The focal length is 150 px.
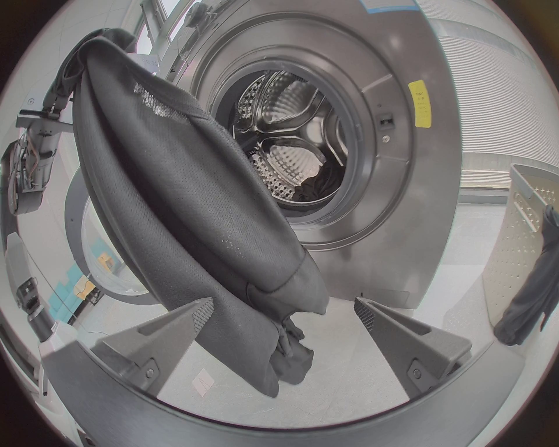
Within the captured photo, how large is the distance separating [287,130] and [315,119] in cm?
11.1

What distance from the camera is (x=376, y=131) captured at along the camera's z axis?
0.154m

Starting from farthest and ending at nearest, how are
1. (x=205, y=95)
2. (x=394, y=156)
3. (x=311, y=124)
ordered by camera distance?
1. (x=311, y=124)
2. (x=205, y=95)
3. (x=394, y=156)

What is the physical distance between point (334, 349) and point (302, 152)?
0.631 meters

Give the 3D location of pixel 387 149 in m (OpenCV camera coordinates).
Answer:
(0.140, -0.095, 0.158)

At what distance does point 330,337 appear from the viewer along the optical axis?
14.00 inches

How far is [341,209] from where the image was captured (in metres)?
0.251

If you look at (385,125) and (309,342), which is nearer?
(385,125)

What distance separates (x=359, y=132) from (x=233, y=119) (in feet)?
0.888

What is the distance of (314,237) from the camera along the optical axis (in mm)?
327

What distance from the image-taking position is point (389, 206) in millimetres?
199

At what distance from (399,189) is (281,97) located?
0.500 m

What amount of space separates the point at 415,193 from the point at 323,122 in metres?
0.365

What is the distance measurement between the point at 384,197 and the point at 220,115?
0.340 m

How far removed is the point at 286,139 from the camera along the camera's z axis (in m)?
0.511

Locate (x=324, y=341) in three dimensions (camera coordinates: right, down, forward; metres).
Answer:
(0.127, 0.337, 0.351)

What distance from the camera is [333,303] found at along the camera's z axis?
0.442 m

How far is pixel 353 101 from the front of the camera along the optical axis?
14.6 centimetres

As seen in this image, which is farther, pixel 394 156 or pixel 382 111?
pixel 394 156

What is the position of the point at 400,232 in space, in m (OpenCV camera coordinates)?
(0.200, 0.015, 0.210)

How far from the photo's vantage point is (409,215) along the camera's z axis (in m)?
0.186

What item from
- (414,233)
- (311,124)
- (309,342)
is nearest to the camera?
(414,233)

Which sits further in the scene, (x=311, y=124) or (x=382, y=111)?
(x=311, y=124)
